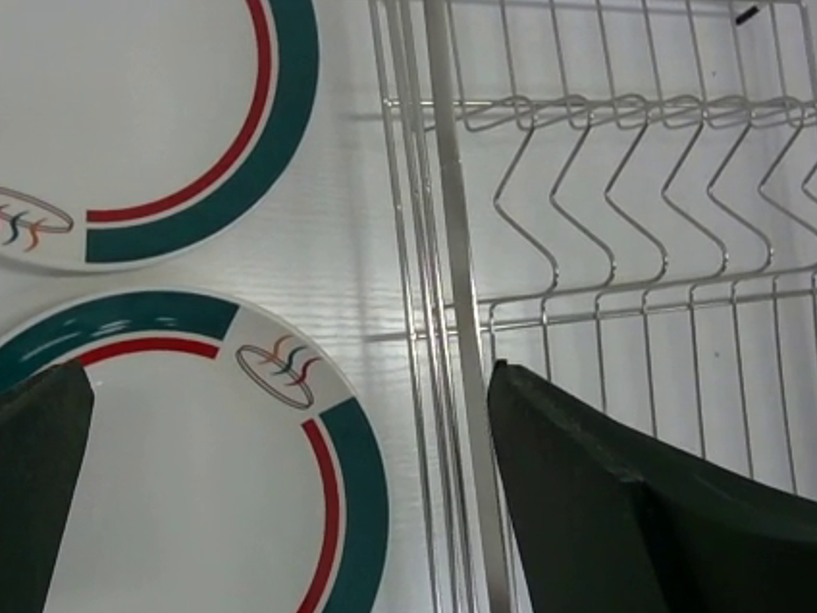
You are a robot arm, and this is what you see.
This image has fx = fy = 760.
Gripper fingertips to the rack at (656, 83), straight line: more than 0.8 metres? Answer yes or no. No.
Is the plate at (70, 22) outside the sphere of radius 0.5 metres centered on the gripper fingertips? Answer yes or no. No.
